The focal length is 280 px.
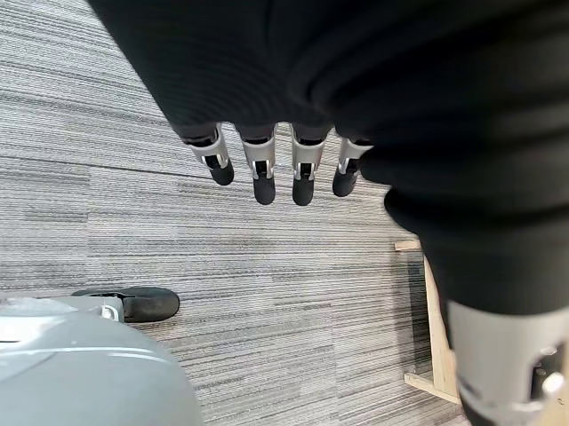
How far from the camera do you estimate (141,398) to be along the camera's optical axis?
18.8 cm

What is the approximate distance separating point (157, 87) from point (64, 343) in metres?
0.200

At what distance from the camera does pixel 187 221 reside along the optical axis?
0.568m

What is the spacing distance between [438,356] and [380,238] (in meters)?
0.336

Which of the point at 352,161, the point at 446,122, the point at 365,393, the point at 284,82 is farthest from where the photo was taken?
the point at 365,393

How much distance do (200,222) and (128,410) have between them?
43.1cm

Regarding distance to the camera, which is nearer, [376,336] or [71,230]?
[71,230]

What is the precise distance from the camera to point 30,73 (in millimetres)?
482

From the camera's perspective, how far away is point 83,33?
525 millimetres

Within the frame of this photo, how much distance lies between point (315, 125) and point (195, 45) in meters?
0.048

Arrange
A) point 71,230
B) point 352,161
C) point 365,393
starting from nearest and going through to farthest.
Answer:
point 352,161, point 71,230, point 365,393

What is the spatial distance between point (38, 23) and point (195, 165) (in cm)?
36.0

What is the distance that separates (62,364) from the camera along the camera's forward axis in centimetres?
17.7

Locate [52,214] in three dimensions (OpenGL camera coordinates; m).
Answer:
(-0.411, 0.027, -0.480)

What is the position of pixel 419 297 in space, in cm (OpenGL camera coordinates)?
(41.4, -22.0, -90.1)

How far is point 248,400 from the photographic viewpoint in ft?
1.970

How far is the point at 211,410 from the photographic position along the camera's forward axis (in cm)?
56.4

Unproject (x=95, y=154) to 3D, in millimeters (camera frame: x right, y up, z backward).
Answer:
(-359, 138, -515)

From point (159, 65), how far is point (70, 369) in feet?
0.655

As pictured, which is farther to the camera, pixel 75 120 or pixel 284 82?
pixel 75 120

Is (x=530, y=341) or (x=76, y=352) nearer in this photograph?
(x=530, y=341)

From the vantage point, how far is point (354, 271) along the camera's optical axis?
766 millimetres

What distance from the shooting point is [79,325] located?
0.210m
